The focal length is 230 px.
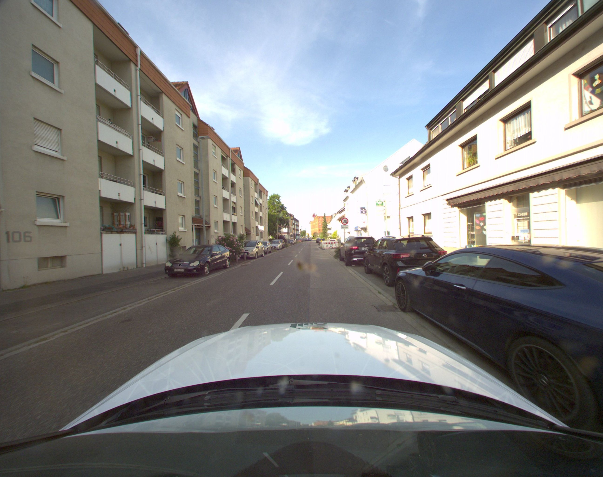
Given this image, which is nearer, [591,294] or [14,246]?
[591,294]

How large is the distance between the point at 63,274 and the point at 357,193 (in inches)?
1306

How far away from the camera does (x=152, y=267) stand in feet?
45.5

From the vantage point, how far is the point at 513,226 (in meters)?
9.04

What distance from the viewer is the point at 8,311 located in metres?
5.52

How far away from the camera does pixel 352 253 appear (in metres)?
11.8

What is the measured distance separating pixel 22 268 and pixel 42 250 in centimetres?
86

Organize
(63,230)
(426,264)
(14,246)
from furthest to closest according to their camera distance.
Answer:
(63,230)
(14,246)
(426,264)

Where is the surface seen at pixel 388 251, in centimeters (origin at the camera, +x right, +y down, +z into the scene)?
(249, 43, 679)

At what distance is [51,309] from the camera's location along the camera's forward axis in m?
5.59

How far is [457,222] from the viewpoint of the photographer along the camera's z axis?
12.2m

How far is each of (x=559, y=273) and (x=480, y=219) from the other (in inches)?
440

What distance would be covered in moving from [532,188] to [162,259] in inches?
781

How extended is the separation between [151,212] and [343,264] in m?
14.3

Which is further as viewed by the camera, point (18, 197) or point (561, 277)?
point (18, 197)

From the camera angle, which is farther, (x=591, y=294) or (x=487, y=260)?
(x=487, y=260)

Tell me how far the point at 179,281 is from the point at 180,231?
10.1m

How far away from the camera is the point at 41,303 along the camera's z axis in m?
6.07

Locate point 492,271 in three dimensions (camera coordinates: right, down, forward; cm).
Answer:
(215, 39, 260)

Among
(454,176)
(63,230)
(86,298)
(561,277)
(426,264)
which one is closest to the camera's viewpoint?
(561,277)

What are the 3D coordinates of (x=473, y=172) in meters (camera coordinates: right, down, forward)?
(8.05, -3.04, 10.81)

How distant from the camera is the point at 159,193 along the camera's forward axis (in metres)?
16.6

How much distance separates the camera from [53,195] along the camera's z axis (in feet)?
30.0
